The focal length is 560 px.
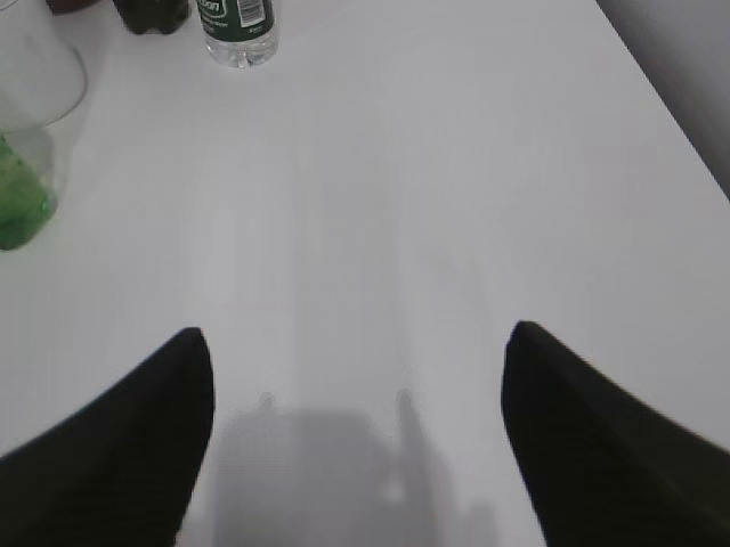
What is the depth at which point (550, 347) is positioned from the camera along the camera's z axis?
4.16 inches

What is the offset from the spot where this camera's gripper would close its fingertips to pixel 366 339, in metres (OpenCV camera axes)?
(0.001, 0.020, 0.170)

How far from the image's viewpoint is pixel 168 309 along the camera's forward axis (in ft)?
0.992

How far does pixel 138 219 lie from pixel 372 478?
8.06 inches

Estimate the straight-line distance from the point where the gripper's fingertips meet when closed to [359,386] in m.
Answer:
0.160

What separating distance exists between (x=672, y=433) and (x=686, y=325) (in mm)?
249

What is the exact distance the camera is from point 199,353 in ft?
0.357

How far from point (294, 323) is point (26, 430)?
0.438 ft

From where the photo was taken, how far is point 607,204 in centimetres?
34.2

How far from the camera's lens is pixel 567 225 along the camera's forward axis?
334mm

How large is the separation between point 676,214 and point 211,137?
11.77 inches

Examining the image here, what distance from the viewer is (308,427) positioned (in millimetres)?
264

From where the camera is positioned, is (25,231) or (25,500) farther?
(25,231)

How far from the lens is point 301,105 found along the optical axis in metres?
0.399

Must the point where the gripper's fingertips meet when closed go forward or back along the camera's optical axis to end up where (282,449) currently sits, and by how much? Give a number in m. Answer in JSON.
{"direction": "forward", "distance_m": 0.137}

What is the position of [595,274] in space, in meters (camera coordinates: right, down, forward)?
(0.127, 0.012, 0.313)

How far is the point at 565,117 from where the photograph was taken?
1.275ft

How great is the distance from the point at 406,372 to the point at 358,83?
228mm

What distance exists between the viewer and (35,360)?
28.5 cm

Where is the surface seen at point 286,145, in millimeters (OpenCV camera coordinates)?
(-54, -72, 375)

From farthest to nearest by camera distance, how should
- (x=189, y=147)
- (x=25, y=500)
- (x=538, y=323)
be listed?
(x=189, y=147), (x=538, y=323), (x=25, y=500)

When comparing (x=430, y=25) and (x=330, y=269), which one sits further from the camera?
(x=430, y=25)

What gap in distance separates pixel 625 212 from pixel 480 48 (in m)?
0.179

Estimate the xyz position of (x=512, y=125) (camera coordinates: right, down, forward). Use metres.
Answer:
(0.099, -0.087, 0.384)

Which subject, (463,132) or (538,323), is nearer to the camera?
(538,323)

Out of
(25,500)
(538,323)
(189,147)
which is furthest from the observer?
(189,147)

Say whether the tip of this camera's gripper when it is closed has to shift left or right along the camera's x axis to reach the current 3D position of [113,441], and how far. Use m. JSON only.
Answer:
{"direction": "left", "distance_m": 0.034}
